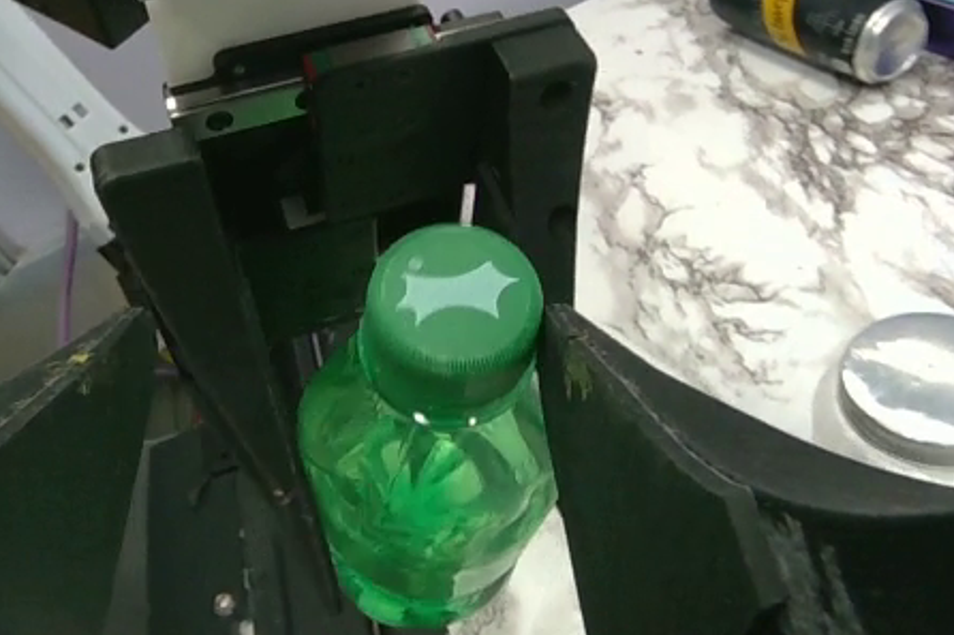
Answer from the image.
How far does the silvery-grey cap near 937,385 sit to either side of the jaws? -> Right: 18.3 centimeters.
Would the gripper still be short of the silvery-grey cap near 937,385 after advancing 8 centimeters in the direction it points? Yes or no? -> No.
